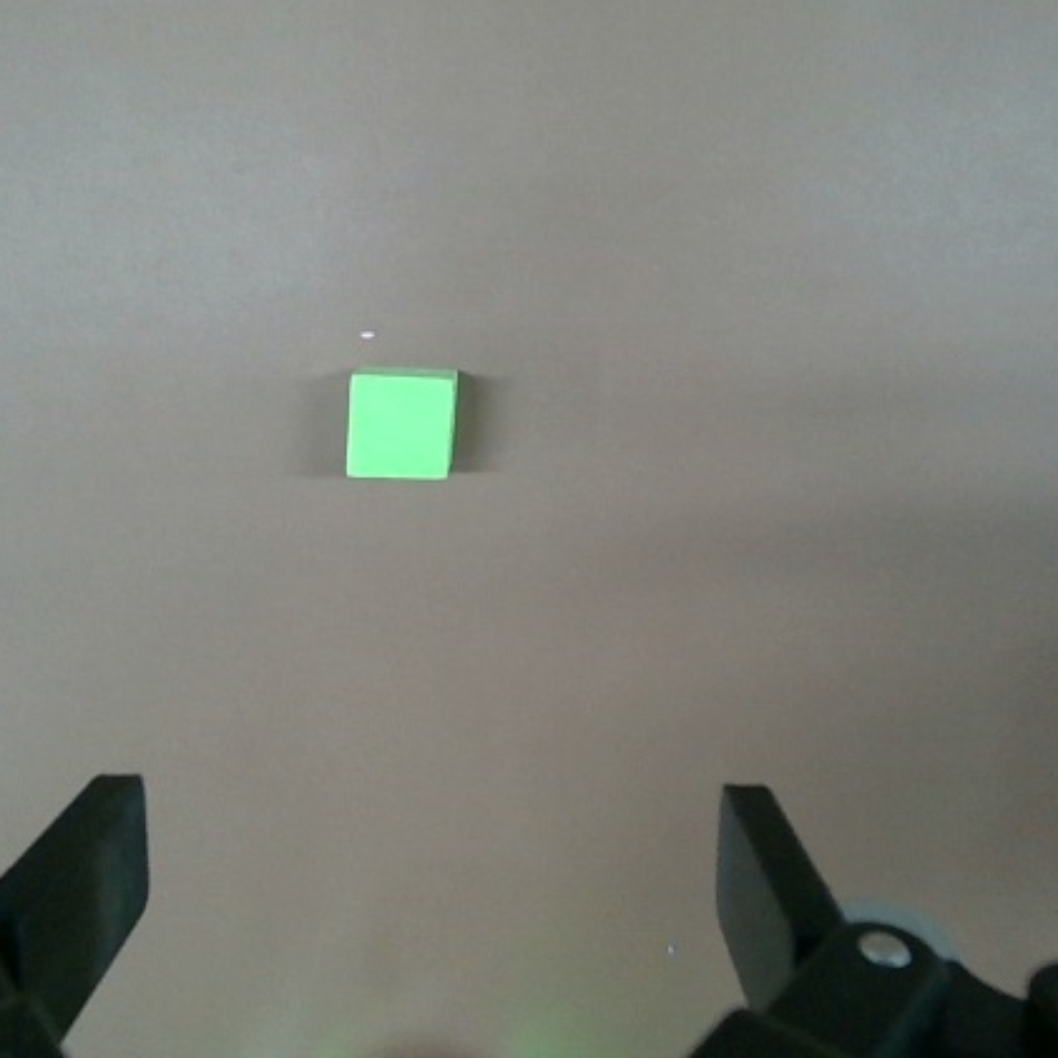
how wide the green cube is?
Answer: 6.0 cm
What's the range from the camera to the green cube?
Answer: 56.7 cm
